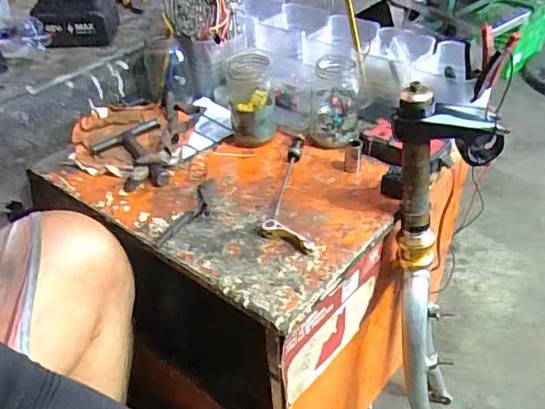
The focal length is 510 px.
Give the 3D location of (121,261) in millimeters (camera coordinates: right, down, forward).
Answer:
(-164, 62, 560)

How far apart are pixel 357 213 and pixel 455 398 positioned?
51.6cm

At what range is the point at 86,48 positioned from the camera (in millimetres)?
802

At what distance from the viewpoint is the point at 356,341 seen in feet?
2.261

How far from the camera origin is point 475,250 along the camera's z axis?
119.7cm

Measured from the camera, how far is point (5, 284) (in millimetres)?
474

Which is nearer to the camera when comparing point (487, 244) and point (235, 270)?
point (235, 270)

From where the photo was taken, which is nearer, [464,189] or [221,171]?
[221,171]

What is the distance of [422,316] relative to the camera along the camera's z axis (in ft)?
2.064

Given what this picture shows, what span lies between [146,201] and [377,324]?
1.193 feet

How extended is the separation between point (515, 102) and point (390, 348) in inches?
44.18

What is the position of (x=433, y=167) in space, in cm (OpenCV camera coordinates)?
(20.0, -4.6, 63.6)

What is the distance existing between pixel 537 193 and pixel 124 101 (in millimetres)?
1077

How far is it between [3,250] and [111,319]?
0.418 ft

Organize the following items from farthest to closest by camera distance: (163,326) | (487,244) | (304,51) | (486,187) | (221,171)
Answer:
(486,187) → (487,244) → (163,326) → (304,51) → (221,171)

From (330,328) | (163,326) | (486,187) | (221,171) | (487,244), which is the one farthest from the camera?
(486,187)

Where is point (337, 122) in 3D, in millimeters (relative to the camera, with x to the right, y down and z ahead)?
(85, -106, 678)

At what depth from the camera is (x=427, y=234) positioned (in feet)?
1.896

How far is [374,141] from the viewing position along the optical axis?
2.152 feet

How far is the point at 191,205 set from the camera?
0.617m

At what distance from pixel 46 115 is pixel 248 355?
0.484 metres

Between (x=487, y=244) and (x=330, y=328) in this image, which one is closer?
(x=330, y=328)

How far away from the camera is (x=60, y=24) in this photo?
79.1cm
